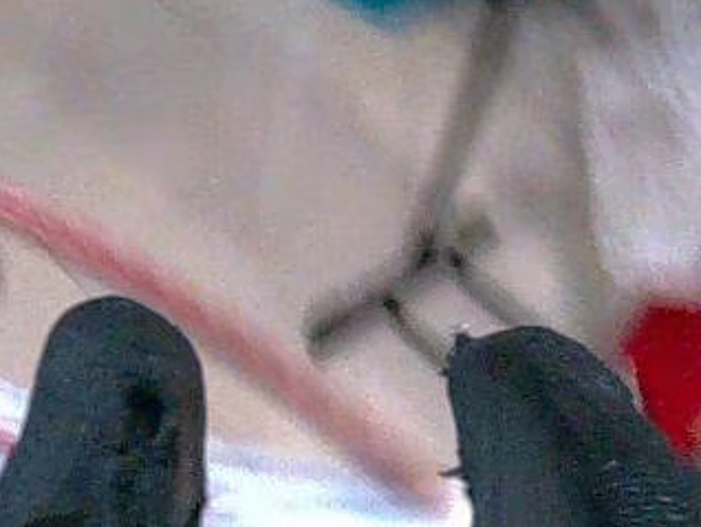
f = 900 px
Question: Depth estimate for pixel column 680, row 23, please. Measure in m. Tell me briefly.
Answer: 0.718 metres, roughly.

Question: What's the depth to pixel column 649, row 9 (m)? Tell me briefly.
Answer: 0.740 metres from the camera.

Question: Depth estimate for pixel column 699, row 347, please. Measure in m. Tell me briefly.
Answer: It's 0.884 metres away.

Question: How far does pixel column 699, row 347 sit from pixel column 649, row 9 (m)? Tell me briefly.
Answer: Approximately 0.334 metres.

Question: Find the depth of pixel column 653, row 14. Measure in m. Tell me briefly.
Answer: Depth: 0.738 metres.

